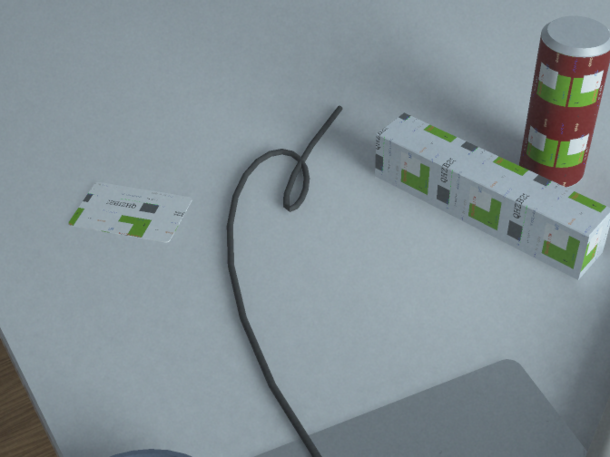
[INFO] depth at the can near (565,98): 68 centimeters.
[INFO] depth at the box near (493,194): 68 centimeters.
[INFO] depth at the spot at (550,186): 68 centimeters.
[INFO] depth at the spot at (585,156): 73 centimeters.
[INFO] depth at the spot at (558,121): 70 centimeters.
